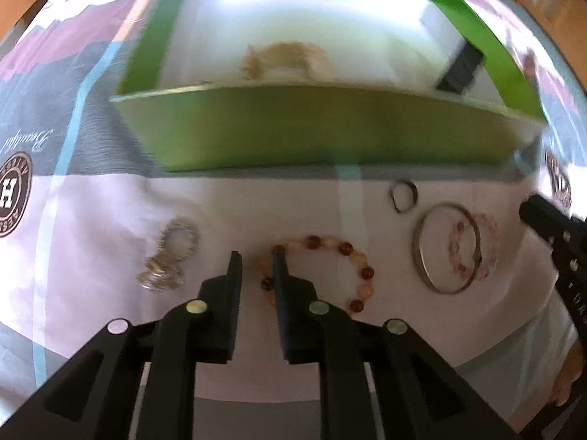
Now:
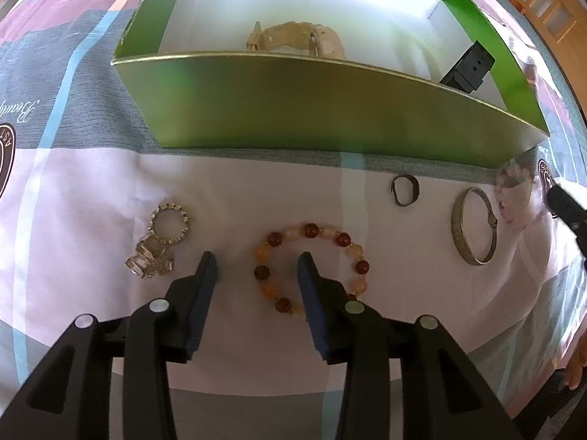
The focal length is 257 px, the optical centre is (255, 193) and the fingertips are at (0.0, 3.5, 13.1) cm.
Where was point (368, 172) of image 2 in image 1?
[365, 182]
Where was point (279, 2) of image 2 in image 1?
[271, 21]
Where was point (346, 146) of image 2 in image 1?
[342, 157]
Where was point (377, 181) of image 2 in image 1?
[374, 190]
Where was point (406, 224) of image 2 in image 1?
[407, 229]
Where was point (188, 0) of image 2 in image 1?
[185, 28]
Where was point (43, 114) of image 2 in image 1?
[57, 143]
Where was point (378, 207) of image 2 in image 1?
[377, 215]
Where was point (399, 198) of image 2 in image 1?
[398, 204]
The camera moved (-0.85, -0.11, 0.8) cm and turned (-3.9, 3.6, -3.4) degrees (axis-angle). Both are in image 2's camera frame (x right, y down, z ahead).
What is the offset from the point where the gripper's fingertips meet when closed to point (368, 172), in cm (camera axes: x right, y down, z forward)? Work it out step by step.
Match in image 1: (365, 182)
Lens distortion: small
Without the rotation = (365, 182) rotated by (3.9, -3.6, 3.4) degrees = (348, 171)
Parallax in x = 348 − 368 = -20 px
Pixels from centre = 348 − 255 = 93 px
Depth = (focal length × move right − pixels from centre × move ahead) ÷ parallax = (257 × (-0.85) − 93 × 0.8) ÷ (-20) = (-218.45 − 74.4) ÷ (-20) = -292.85 ÷ (-20) = 14.6 cm
Right of the camera ≈ 6.9 cm
Down from the camera ≈ -1.3 cm
Offset = (right, down, depth) − fingertips = (6.9, -1.3, 14.6) − (0.0, 3.5, 13.1) = (6.9, -4.8, 1.5) cm
Between the fingers? no
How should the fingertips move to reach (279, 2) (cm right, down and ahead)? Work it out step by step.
Match in image 1: (271, 21)
Lens distortion: noticeable, but triangulation still works here
Without the rotation = (271, 21) rotated by (3.9, -3.6, 3.4) degrees = (266, -4)
Parallax in x = 266 − 279 = -13 px
Pixels from centre = 266 − 255 = 11 px
Depth = (focal length × move right − pixels from centre × move ahead) ÷ parallax = (257 × (-0.85) − 11 × 0.8) ÷ (-13) = (-218.45 − 8.8) ÷ (-13) = -227.25 ÷ (-13) = 17.5 cm
Right of the camera ≈ 2.1 cm
Down from the camera ≈ -16.4 cm
Offset = (right, down, depth) − fingertips = (2.1, -16.4, 17.5) − (0.0, 3.5, 13.1) = (2.1, -19.9, 4.4) cm
Between the fingers? no
